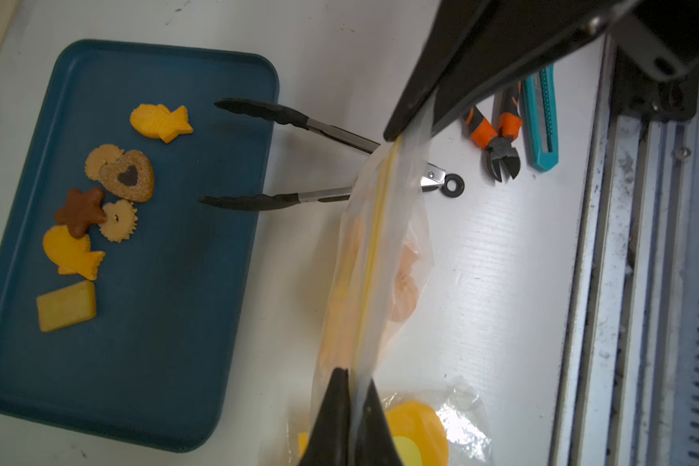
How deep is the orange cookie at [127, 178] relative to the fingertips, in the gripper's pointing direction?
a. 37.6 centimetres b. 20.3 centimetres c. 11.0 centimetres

b.

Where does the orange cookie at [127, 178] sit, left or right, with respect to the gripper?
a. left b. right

a.

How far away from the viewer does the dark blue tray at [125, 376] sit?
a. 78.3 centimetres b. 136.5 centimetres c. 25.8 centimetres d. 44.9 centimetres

c.

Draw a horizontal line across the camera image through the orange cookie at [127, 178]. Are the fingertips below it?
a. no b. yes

b.

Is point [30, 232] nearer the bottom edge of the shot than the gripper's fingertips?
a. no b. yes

a.

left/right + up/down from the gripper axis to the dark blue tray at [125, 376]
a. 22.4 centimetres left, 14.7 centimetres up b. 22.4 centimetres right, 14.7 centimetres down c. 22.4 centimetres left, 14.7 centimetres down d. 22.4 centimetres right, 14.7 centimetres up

c.

